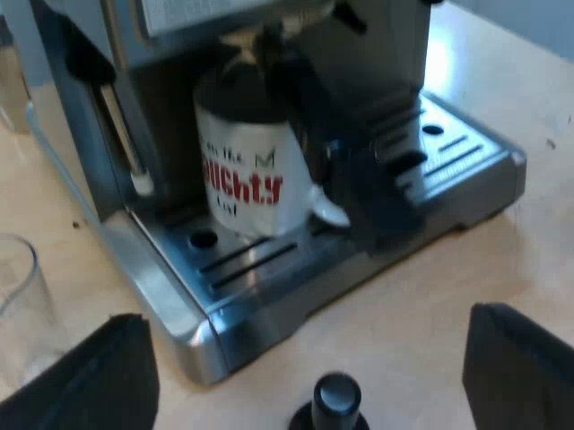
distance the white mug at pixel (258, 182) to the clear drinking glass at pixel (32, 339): 15.1 cm.
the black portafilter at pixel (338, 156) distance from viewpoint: 21.5 cm.
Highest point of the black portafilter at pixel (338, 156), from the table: 19.2 cm.
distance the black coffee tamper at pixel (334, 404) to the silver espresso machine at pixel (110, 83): 21.1 cm.
